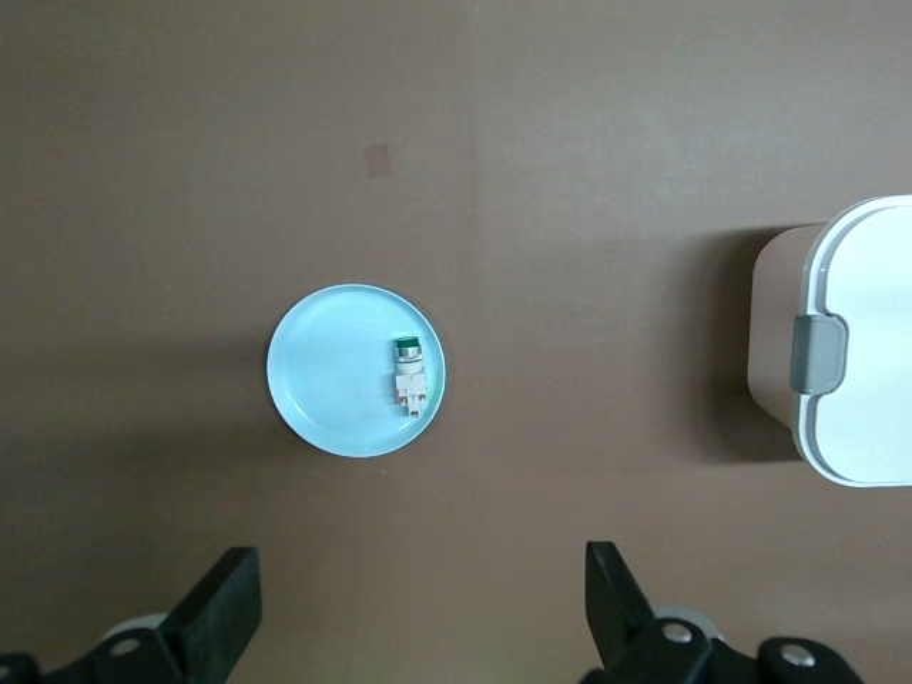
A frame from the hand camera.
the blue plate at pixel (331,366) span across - 7.3in.
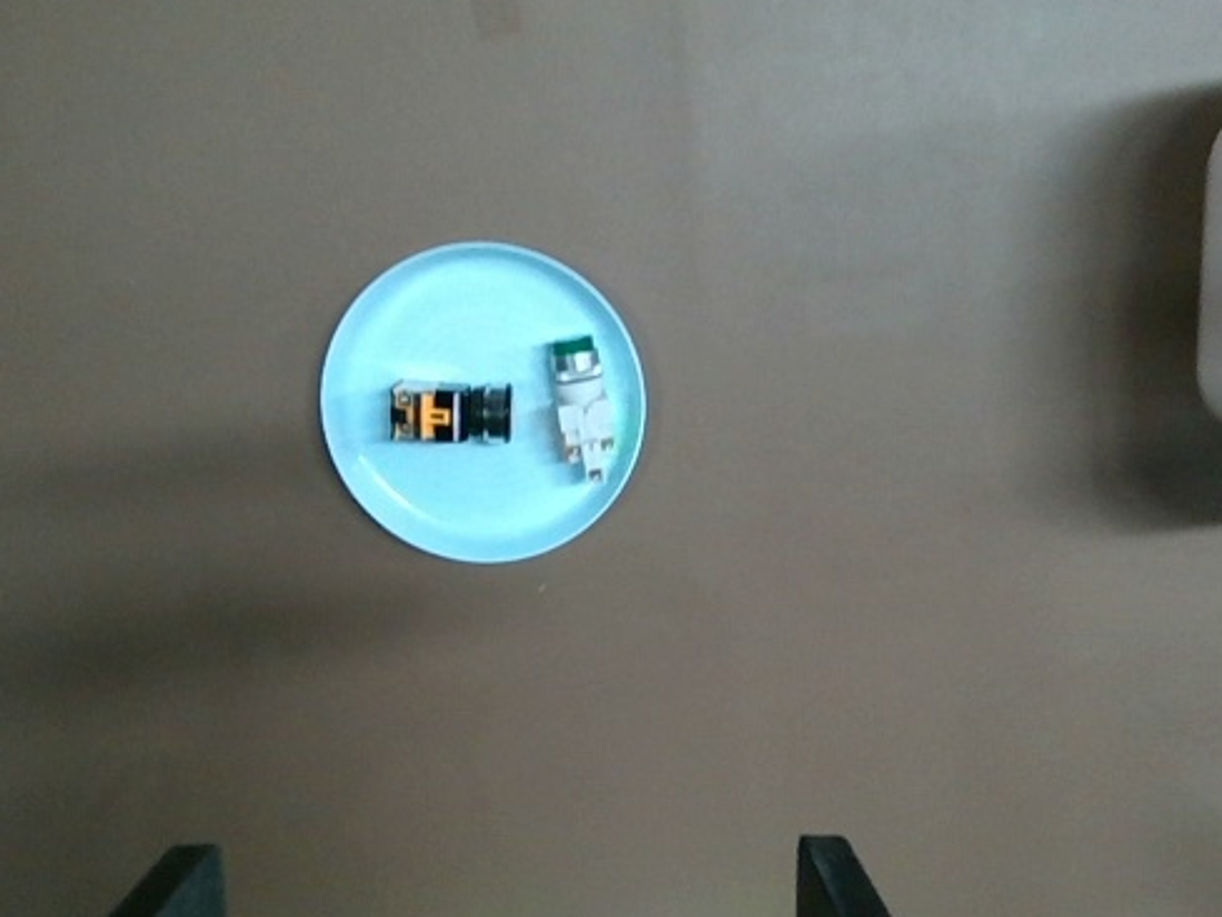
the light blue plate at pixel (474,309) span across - 7.3in.
